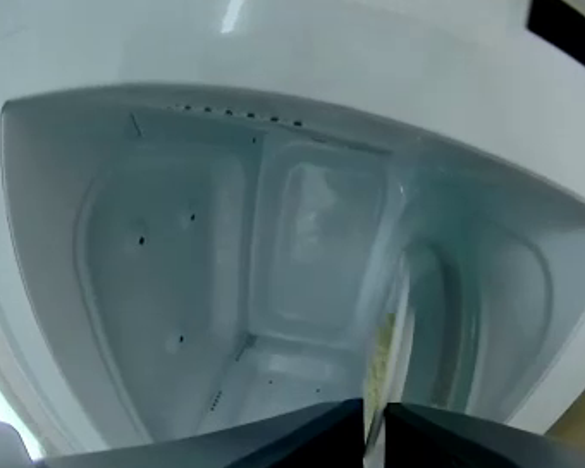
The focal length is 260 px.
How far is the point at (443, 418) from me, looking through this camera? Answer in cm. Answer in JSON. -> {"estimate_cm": 6.3}
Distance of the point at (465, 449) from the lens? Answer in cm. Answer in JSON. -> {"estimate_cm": 4.3}
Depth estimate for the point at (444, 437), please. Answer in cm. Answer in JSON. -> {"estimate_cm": 5.1}
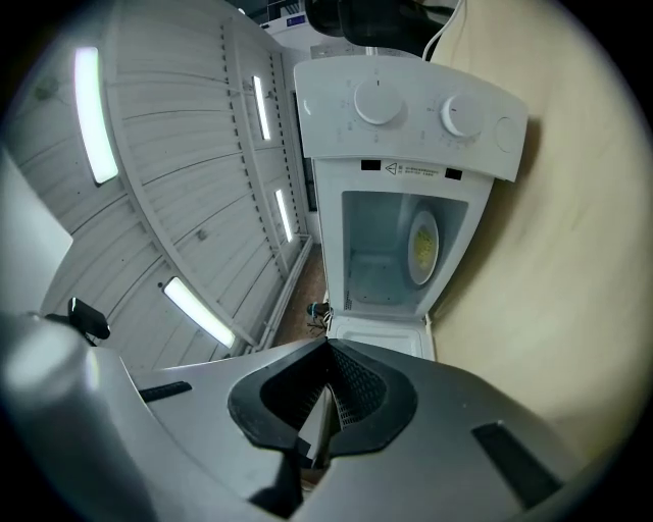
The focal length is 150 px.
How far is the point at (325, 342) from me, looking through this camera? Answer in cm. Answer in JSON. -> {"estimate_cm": 9.8}
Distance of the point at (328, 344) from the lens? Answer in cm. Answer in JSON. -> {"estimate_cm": 9.7}
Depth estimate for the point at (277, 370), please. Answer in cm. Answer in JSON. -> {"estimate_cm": 6.0}
